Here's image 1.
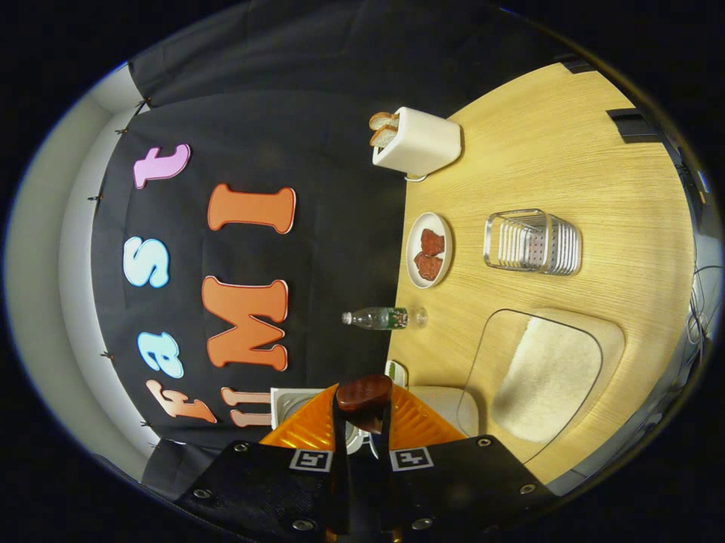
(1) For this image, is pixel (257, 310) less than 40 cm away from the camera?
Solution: no
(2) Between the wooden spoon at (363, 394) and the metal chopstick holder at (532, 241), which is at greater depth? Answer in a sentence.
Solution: From the camera's viewpoint, the farther of the wooden spoon at (363, 394) and the metal chopstick holder at (532, 241) is the metal chopstick holder.
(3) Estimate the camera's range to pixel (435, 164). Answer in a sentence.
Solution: Measured from the camera, pixel (435, 164) is 48.3 cm away.
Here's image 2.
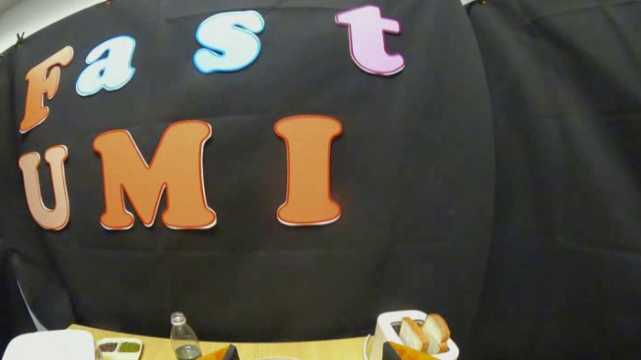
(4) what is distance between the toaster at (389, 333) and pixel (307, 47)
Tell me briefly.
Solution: Straight-line distance, the toaster at (389, 333) to pixel (307, 47): 79.4 cm.
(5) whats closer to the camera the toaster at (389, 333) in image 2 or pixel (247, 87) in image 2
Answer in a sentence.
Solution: The nearer to the camera, of the toaster at (389, 333) in image 2 and pixel (247, 87) in image 2, is the toaster at (389, 333) in image 2.
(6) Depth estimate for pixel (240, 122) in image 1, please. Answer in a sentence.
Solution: Looking through the camera, pixel (240, 122) in image 1 is about 61.5 cm away.
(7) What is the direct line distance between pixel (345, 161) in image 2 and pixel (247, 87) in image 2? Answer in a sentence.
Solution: A straight line from pixel (345, 161) in image 2 to pixel (247, 87) in image 2 would be 33.2 cm long.
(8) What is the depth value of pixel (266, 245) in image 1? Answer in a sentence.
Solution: Pixel (266, 245) in image 1 is at a depth of 72.0 cm.
